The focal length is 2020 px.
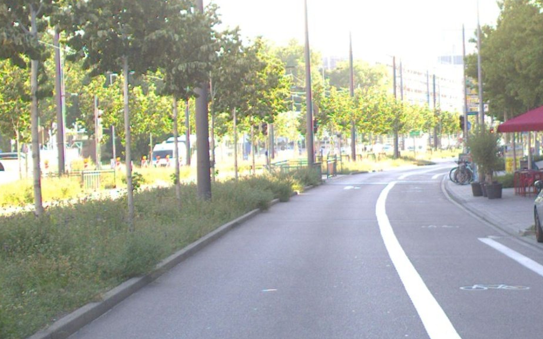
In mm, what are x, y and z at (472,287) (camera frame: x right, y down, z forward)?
(2077, 1219, 20864)

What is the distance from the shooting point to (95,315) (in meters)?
17.3

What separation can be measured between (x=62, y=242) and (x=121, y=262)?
113 centimetres

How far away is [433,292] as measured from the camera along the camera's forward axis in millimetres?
20354

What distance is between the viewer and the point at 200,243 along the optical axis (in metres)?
28.7

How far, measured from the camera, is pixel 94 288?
19.3m

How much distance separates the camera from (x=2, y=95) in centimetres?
7471

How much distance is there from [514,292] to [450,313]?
246 cm

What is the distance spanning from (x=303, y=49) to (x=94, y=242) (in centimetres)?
5188

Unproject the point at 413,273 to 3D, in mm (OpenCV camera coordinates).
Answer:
(1653, 1201, 23427)

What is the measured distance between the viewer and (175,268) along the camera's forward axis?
78.3 ft

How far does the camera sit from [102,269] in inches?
862

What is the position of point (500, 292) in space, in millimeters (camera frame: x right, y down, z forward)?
(2307, 1232, 20209)

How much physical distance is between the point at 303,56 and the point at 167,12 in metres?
40.1

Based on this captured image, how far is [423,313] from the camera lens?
703 inches

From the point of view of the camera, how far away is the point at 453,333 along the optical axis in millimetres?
15981
